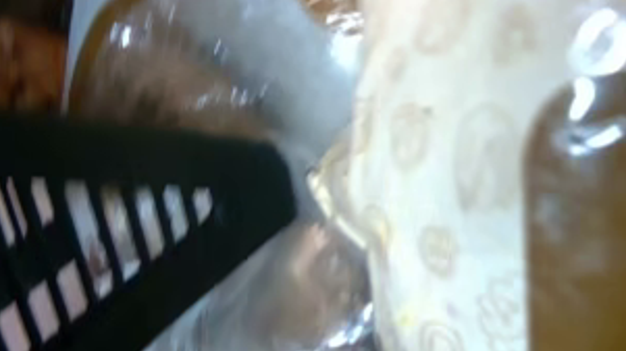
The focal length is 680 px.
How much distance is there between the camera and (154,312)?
108 mm

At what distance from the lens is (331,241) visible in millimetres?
119

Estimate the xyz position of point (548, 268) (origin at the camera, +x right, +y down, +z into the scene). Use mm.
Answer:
(22, 9, 61)

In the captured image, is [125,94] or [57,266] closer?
[57,266]

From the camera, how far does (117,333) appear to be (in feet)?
0.34

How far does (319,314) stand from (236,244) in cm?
2.0

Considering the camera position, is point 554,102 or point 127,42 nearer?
point 554,102

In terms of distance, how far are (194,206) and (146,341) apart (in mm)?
23

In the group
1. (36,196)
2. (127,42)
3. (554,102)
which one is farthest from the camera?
(127,42)

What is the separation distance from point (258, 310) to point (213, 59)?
0.05 meters

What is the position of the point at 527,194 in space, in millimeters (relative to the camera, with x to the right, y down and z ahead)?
(20, 2, 61)

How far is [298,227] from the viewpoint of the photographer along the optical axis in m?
0.12

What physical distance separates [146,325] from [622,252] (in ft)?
0.24

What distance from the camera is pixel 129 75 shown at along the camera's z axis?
134 millimetres

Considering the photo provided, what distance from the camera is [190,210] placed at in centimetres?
11.3

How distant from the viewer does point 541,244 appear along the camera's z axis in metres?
0.06

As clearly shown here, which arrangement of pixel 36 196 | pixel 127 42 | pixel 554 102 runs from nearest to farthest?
1. pixel 554 102
2. pixel 36 196
3. pixel 127 42

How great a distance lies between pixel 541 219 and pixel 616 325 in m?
0.01

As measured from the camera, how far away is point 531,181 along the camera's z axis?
61mm

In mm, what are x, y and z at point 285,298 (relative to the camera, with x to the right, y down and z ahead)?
(-5, 23, 126)

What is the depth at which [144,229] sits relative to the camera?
0.353 ft

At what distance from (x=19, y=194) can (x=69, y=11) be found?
2.40 inches

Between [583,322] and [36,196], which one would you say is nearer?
[583,322]
